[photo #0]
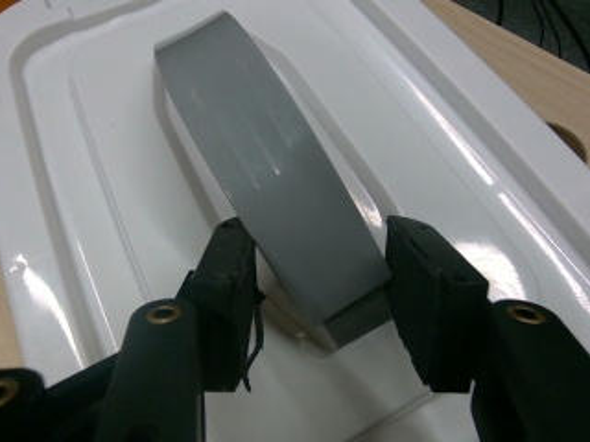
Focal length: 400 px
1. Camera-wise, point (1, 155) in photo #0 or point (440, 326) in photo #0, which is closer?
Point (440, 326) in photo #0
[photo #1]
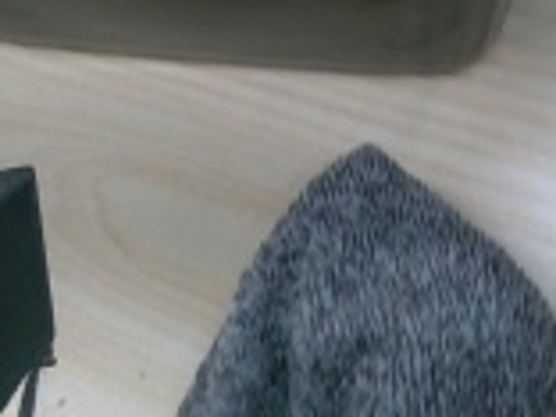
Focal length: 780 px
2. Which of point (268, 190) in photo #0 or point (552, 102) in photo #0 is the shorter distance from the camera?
Point (268, 190) in photo #0
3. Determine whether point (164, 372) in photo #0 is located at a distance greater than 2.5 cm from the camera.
Yes
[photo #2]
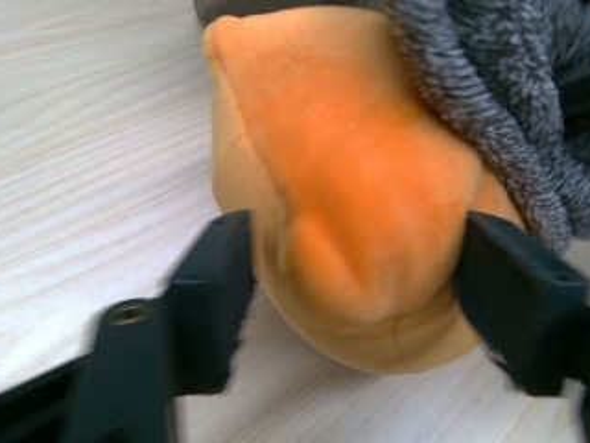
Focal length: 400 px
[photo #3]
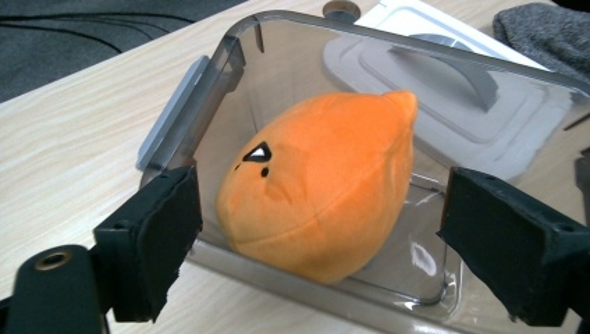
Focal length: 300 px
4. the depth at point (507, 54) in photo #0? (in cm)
About 32.5 cm
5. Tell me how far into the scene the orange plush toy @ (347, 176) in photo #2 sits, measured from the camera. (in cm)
About 10.4 cm
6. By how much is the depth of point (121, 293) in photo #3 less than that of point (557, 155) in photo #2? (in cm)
5.4 cm
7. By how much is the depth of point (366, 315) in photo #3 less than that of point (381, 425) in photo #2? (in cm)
3.0 cm
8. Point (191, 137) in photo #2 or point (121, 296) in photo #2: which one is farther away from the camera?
Point (191, 137) in photo #2
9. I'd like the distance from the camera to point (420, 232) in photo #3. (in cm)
About 26.8 cm
